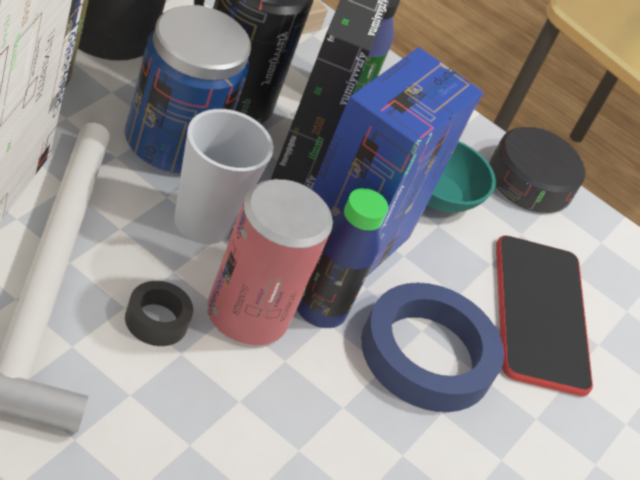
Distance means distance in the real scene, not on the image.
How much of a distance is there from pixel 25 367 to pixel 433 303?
1.110 ft

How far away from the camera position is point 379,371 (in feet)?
3.444

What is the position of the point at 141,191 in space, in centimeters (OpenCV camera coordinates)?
(-14.6, -4.0, 111.8)

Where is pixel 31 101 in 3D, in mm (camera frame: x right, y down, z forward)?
(-208, -100, 984)

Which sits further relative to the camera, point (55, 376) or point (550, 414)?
point (550, 414)

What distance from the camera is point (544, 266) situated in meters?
1.189

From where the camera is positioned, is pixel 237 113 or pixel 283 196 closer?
pixel 283 196

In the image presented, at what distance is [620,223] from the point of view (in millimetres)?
1273

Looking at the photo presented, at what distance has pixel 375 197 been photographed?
101.2 cm

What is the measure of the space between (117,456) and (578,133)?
1.913 m

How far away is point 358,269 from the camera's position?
1027 millimetres

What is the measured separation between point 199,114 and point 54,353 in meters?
0.218

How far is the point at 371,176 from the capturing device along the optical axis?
102.9 cm

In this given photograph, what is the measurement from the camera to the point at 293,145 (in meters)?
1.134

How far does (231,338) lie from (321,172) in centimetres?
14.6

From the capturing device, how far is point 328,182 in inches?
41.65

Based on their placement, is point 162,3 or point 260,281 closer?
point 260,281

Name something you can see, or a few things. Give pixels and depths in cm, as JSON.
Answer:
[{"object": "cup", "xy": [215, 183], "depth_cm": 103.9}]
